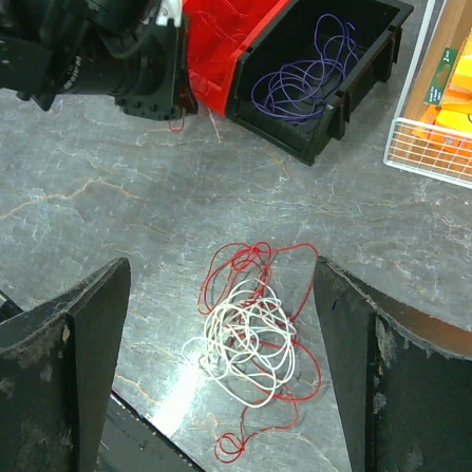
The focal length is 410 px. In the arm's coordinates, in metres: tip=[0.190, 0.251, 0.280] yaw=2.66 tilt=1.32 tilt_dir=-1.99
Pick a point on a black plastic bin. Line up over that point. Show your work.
Black plastic bin: at (377, 17)
Where the gripper would land: (295, 352)
Offset right in the image: about 0.121 m
Offset up in the image: about 0.326 m
Image right, in the arm's axes = (cos(yaw), sin(yaw)) = (cos(2.66), sin(2.66)) = (-0.886, 0.463)
Image up, in the arm's axes = (-sin(yaw), cos(yaw)) = (-0.463, -0.886)
Move = offset right * image right + offset up * image up = 0.121 * (-0.886, 0.463) + 0.326 * (-0.463, -0.886) = (-0.258, -0.233) m
Target = tip + move = (0.190, 0.251) + (-0.258, -0.233) = (-0.068, 0.018) m
Length of the move = sqrt((-0.258)^2 + (-0.233)^2) = 0.348 m
Lined up before moving (within 0.02 m)? 0.348 >= 0.02, so no
